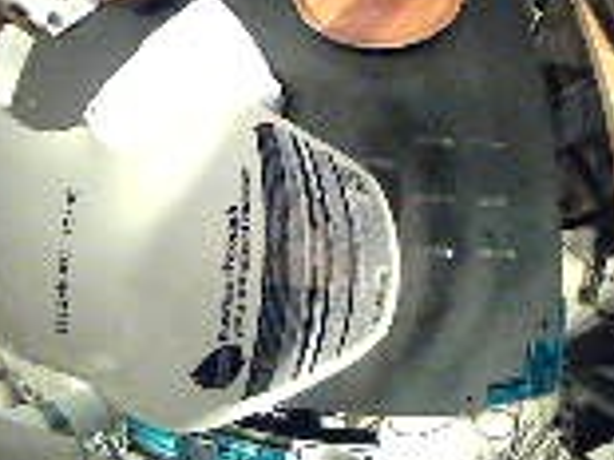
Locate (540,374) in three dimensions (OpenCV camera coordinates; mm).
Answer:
(289, 220, 318)

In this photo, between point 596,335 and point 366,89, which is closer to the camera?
point 366,89

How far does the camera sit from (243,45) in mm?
388

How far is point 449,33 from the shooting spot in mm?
330

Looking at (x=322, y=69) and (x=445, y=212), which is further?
(x=322, y=69)

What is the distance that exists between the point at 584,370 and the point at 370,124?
121.6cm

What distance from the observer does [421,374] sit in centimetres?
34.4

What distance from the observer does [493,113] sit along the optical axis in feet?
1.047

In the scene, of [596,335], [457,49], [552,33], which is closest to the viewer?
[457,49]

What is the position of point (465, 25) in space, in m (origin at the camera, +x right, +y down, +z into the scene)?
(0.231, -0.292, 0.324)

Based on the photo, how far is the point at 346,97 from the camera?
363mm

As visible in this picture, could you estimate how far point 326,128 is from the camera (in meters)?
0.370

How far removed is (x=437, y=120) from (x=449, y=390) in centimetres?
34.4

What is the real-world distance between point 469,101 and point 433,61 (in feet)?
0.254

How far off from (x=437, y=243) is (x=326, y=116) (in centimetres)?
21.5

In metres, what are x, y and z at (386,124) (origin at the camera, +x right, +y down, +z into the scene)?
(0.100, -0.131, 0.352)

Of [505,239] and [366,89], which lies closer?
[505,239]

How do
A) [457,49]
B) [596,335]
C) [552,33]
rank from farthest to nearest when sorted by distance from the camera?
[596,335]
[552,33]
[457,49]

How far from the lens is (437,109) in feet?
1.103

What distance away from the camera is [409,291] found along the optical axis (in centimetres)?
34.7

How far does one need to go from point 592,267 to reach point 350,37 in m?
1.307

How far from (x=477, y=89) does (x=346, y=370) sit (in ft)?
1.318

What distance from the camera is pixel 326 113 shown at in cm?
37.0
